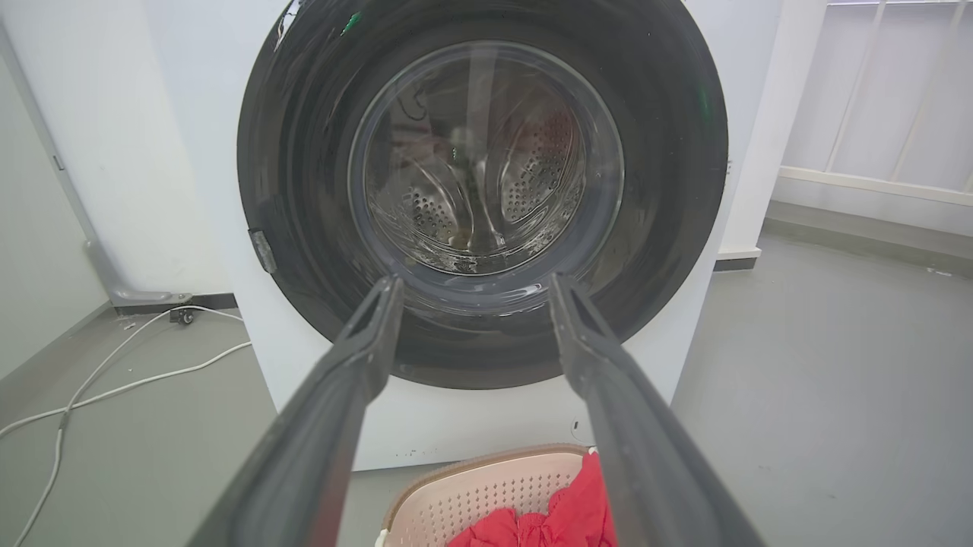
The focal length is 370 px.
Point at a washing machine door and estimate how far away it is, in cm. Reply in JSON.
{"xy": [304, 191], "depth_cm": 37.4}
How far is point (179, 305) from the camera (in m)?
1.050
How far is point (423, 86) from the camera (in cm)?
37.2
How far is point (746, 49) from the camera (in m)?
0.372
